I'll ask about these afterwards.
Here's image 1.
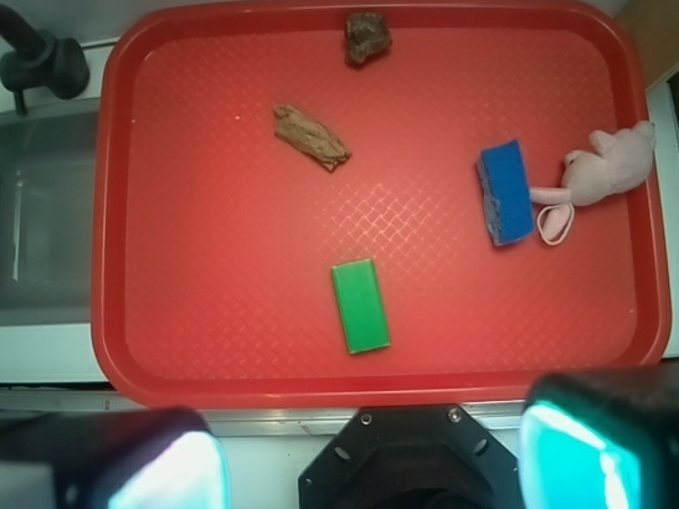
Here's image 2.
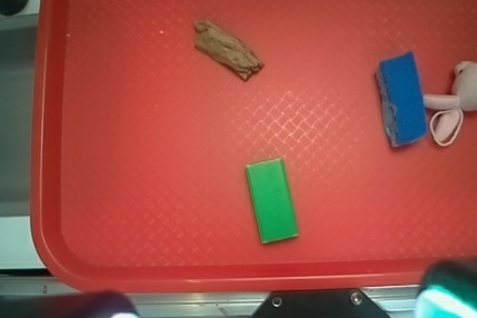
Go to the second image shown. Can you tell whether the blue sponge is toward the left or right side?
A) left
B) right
B
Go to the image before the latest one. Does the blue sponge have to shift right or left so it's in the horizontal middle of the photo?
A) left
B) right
A
